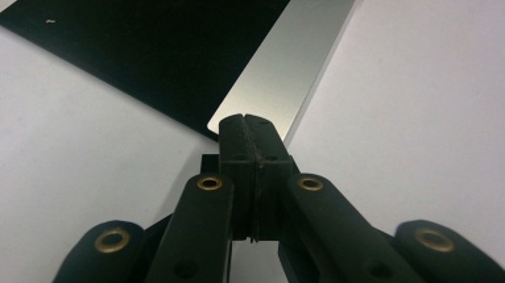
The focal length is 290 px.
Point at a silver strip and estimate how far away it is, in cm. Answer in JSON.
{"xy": [270, 92], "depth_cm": 12.8}
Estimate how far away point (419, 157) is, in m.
0.123
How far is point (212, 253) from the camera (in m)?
0.055
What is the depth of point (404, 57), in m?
0.147
